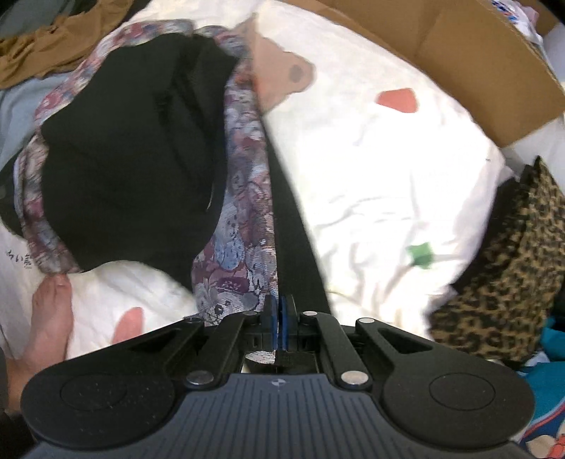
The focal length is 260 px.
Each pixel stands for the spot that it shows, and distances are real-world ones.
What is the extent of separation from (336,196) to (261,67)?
22.3 cm

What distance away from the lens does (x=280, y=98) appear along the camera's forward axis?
322 mm

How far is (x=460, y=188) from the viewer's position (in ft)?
0.995

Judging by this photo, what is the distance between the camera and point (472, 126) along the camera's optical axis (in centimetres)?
31.0

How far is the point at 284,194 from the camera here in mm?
284

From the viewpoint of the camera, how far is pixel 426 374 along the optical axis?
5.2 centimetres

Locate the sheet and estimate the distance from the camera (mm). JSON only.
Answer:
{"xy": [371, 176], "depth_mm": 313}

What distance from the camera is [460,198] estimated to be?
301mm

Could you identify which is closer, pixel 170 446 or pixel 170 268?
pixel 170 446

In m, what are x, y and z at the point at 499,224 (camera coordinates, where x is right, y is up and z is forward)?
(0.304, 0.021, 0.267)

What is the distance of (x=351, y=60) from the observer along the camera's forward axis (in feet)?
1.101

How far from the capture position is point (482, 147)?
31.2 centimetres

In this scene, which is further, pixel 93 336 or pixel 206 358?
pixel 93 336

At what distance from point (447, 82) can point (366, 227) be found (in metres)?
0.323

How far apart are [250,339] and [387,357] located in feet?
0.163

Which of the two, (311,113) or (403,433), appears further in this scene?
(311,113)

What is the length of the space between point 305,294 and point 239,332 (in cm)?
19.7

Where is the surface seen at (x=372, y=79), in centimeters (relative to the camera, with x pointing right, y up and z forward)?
(14.3, 24.4, 33.1)
